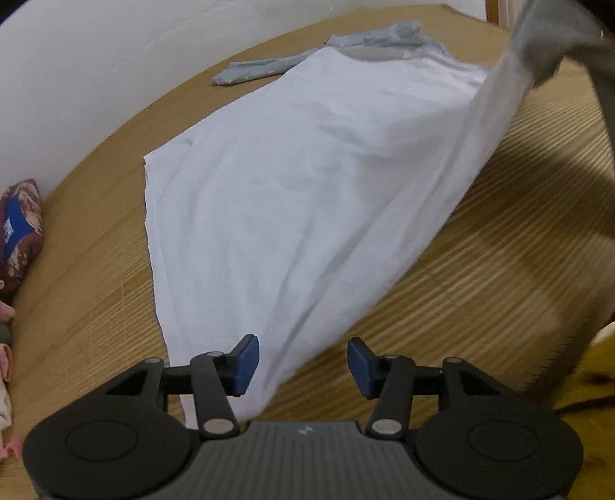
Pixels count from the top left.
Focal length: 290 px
<question>Range to the bamboo mat @ [481, 291]? Reply in plain English.</question>
<answer>168 millimetres from the camera.</answer>
<question>depth from camera for pixel [392, 333]
Reply in plain English.</question>
<answer>I'd estimate 175 millimetres.</answer>
<question>From the camera's point of view, which is nearer: pixel [340, 177] or pixel [90, 119]? Reply in plain English.</question>
<answer>Pixel [340, 177] is the nearer one.</answer>
<question>Which of these two is further from the camera: pixel [388, 249], pixel [444, 438]? Reply in plain English.</question>
<answer>The farther one is pixel [388, 249].</answer>
